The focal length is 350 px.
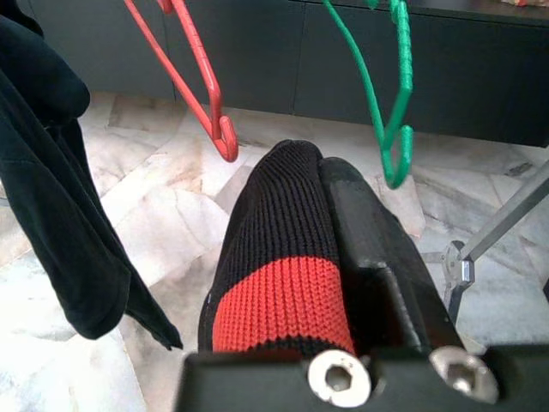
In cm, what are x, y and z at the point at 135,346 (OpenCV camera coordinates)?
(-31.7, 32.7, 78.5)

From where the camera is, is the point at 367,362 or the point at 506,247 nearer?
the point at 367,362

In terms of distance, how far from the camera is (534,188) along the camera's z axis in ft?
1.50

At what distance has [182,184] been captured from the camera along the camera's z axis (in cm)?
116.9

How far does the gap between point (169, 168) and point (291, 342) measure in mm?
1231

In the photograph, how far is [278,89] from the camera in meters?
0.99

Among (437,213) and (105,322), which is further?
(437,213)

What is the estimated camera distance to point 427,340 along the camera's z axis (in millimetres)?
68

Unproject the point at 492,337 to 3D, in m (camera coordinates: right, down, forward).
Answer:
(0.518, 0.320, 0.816)

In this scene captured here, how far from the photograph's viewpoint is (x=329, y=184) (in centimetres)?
7.2

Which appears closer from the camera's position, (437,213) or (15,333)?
(15,333)

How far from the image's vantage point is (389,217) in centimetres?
7.2

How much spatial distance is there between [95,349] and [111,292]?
485mm

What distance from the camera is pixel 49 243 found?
12.84 inches

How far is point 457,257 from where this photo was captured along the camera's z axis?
592mm

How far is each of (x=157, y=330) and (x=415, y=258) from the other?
25.58 inches

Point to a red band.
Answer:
(288, 274)

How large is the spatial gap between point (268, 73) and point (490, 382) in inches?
39.10
